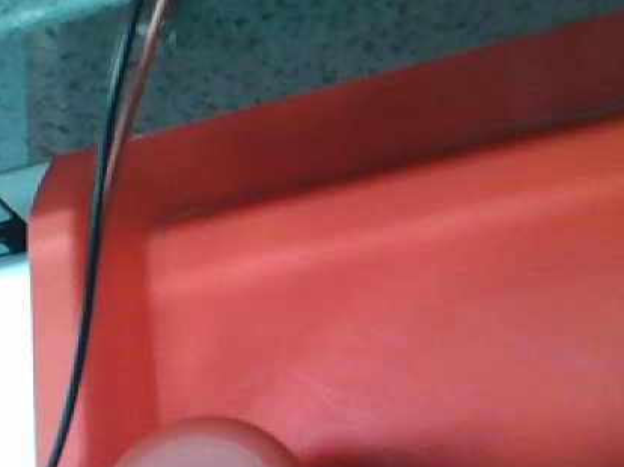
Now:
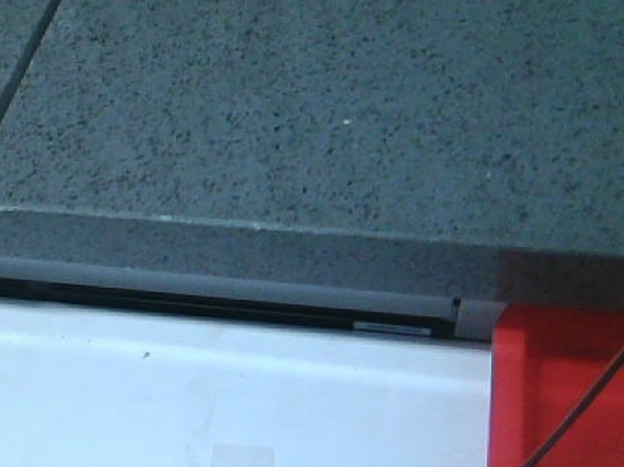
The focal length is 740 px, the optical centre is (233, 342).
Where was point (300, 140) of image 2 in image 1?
out of view
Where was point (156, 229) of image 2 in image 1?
out of view
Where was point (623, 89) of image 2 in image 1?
out of view
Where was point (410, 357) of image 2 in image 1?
out of view
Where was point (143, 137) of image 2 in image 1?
out of view
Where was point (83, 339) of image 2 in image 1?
out of view
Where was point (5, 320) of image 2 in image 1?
out of view
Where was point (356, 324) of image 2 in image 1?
out of view
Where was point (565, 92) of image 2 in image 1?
out of view
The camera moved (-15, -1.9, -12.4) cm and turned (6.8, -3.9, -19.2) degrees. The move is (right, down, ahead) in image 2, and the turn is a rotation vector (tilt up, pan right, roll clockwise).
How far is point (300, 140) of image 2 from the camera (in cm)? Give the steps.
Match in image 1: out of view, so can't triangulate
Depth ≈ 32.3 cm
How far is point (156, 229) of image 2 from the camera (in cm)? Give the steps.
Match in image 1: out of view, so can't triangulate
Depth ≈ 31.8 cm
